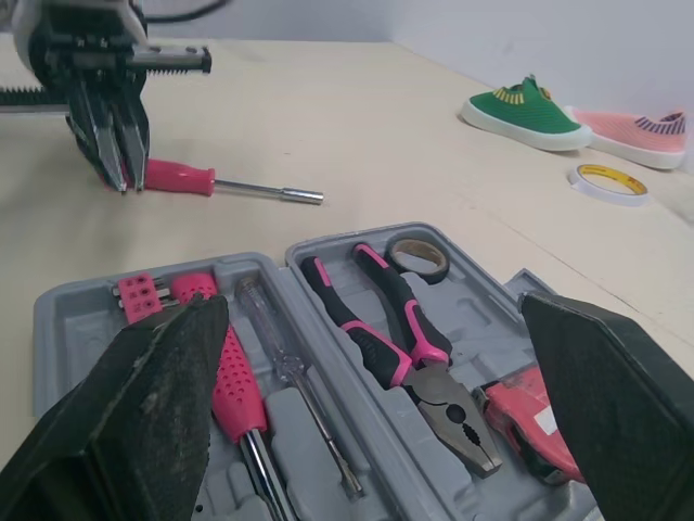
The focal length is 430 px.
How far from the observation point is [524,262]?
0.339m

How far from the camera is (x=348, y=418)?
181mm

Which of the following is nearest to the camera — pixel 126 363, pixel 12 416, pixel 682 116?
pixel 126 363

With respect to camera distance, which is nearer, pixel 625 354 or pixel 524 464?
pixel 625 354

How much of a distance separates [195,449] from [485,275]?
0.781ft

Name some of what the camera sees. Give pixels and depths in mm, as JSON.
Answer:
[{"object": "loose pink-handled screwdriver", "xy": [179, 177], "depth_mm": 323}, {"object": "pink bit block", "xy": [135, 292], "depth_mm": 210}]

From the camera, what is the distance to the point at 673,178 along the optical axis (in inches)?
22.59

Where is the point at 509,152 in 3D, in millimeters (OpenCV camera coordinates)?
(207, -137, 538)

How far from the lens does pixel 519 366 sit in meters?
0.228

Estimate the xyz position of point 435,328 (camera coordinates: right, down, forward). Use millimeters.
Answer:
(49, 38, 235)

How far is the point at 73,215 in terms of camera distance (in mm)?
287

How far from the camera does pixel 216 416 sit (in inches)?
7.00

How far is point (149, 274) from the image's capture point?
0.222m

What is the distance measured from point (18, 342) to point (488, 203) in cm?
37.8

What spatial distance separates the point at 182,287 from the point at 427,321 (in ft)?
0.445

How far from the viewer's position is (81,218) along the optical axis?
0.935ft

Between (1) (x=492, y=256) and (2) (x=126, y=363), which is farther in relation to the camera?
(1) (x=492, y=256)

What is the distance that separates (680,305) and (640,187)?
22.8cm
